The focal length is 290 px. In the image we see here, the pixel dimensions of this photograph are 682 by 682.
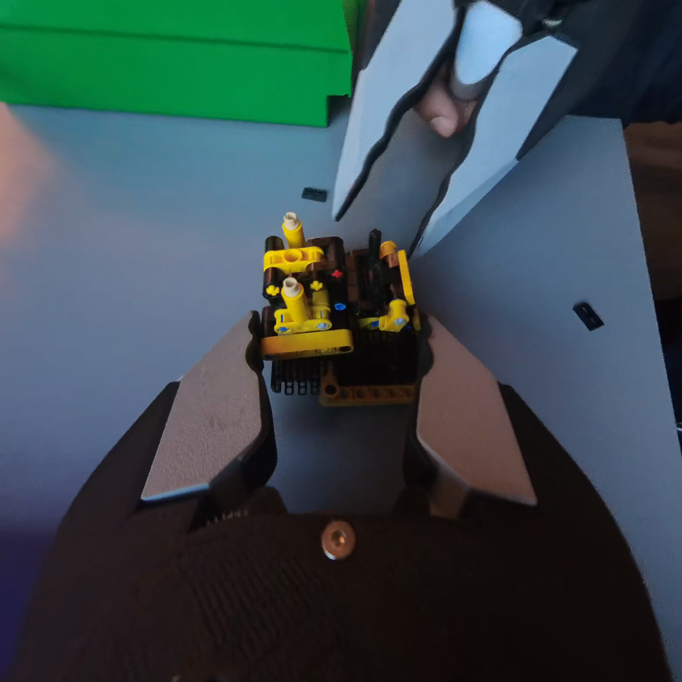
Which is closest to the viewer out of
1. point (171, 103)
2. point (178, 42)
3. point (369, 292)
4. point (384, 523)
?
point (384, 523)

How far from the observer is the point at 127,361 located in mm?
166

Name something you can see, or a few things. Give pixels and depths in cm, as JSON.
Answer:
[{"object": "grey counter", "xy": [147, 258], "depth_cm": 18.6}, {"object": "green box", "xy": [166, 55], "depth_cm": 18.3}]

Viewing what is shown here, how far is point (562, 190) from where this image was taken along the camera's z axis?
0.203 meters

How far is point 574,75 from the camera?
117mm

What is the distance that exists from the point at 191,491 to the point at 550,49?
0.198 meters

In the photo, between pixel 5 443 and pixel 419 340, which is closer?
pixel 419 340

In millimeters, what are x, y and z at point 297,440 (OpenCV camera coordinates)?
(-23, 53, 152)

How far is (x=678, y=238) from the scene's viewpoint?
107.7 centimetres

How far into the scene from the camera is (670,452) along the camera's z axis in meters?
0.149

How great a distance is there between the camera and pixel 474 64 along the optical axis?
0.137 m

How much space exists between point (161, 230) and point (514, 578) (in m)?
0.238

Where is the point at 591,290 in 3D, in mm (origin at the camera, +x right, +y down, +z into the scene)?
(156, -32, 179)

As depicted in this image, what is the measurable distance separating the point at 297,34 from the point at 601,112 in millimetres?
243

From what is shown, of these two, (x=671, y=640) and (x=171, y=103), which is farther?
(x=171, y=103)

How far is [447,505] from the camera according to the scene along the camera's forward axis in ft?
0.218

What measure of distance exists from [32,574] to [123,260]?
0.558ft

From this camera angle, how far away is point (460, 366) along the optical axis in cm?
9.6
